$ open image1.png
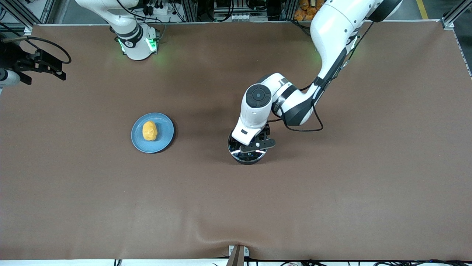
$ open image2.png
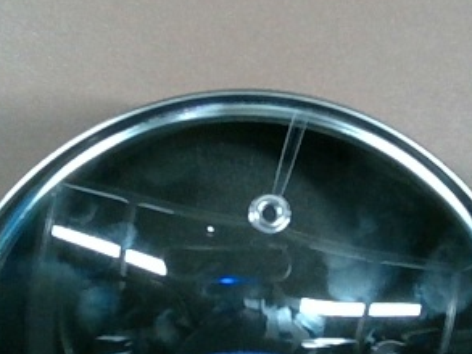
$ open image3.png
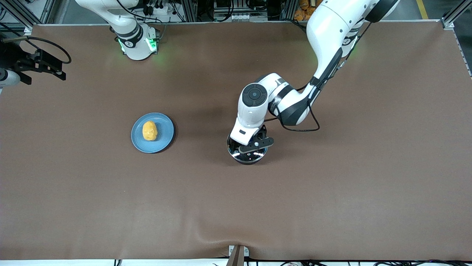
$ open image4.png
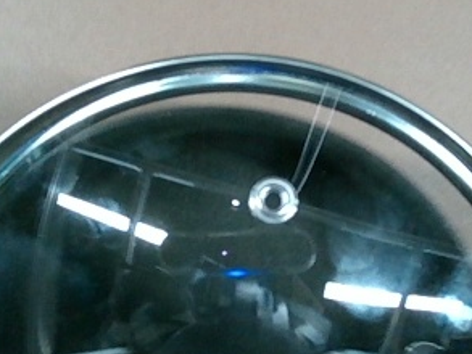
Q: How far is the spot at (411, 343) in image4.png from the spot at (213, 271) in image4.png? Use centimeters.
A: 6.8cm
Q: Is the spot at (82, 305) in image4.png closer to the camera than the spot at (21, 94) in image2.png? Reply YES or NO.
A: YES
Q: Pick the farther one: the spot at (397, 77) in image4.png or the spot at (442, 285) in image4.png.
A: the spot at (397, 77) in image4.png
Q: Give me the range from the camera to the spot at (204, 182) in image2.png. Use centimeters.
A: 20.4cm
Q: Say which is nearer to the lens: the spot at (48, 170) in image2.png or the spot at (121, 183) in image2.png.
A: the spot at (48, 170) in image2.png
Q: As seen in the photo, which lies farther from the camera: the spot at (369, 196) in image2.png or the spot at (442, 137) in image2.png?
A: the spot at (442, 137) in image2.png
